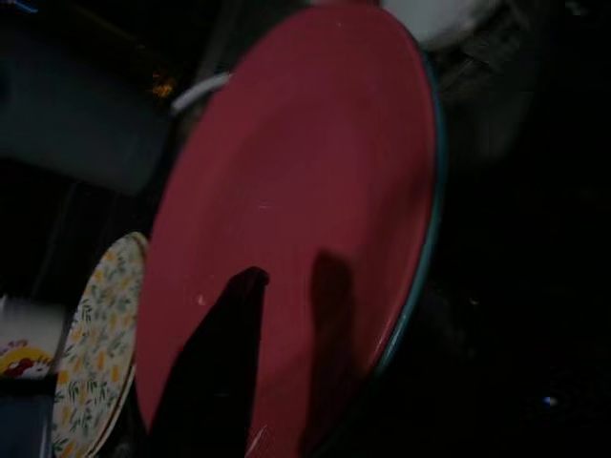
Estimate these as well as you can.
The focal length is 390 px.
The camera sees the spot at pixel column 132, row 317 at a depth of 30.8cm.
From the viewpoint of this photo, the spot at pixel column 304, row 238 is 16.4cm away.
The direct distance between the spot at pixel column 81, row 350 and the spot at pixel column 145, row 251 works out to 13.8cm.
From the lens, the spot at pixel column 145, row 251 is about 32.4cm away.
